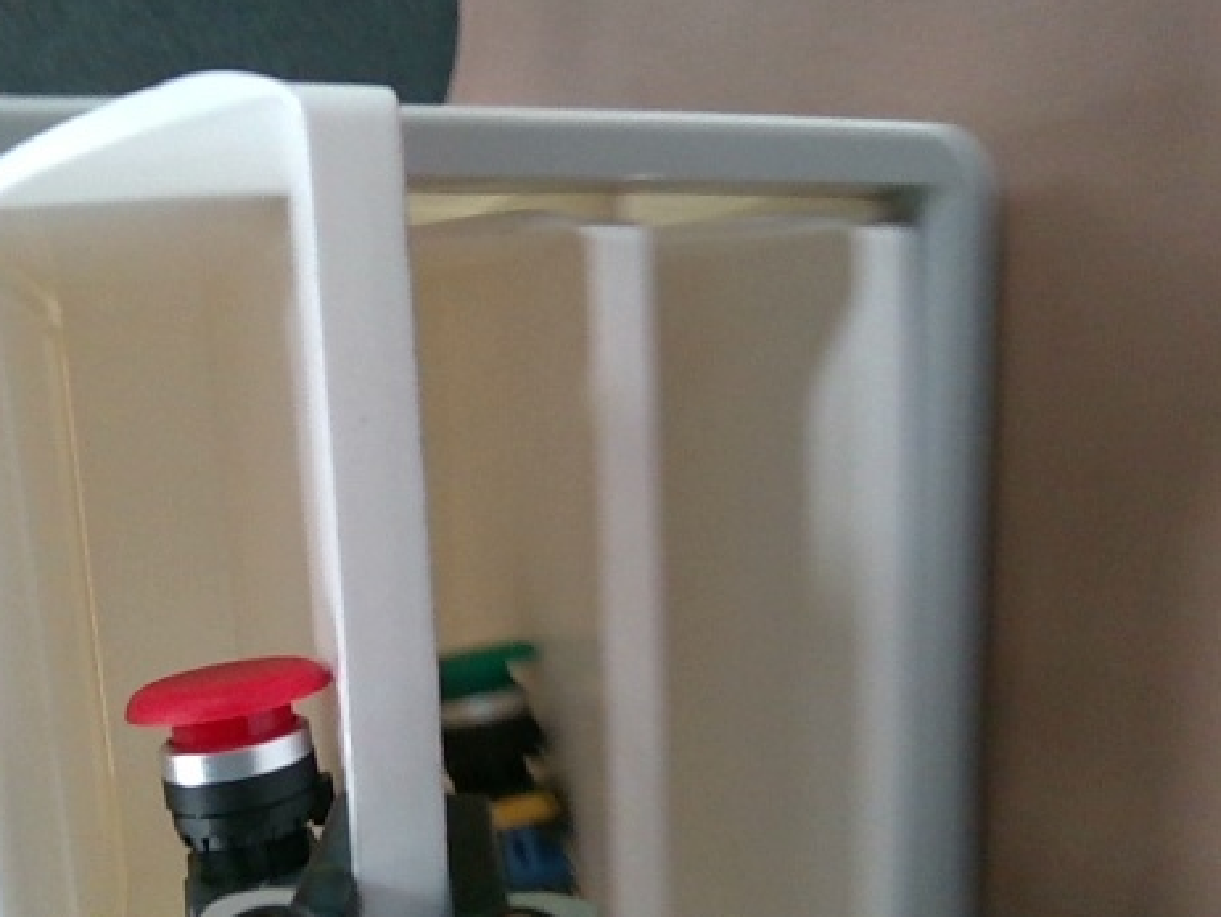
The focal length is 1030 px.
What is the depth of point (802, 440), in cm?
25.6
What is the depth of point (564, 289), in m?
0.220
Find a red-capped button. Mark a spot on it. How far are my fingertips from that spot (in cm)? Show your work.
Where the fingertips would meet: pixel (414, 890), depth ≈ 16.4 cm
Red-capped button: pixel (220, 704), depth ≈ 15.4 cm
Forward = object depth − fingertip depth = 15.4 − 16.4 = -1.0 cm
Right of the fingertips ≈ -2.8 cm
Down from the fingertips ≈ -3.2 cm
Total distance = √(forward² + right² + down²) = √((-1.0)² + (-2.8)² + (-3.2)²) = 4.4 cm
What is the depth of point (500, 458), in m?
0.275
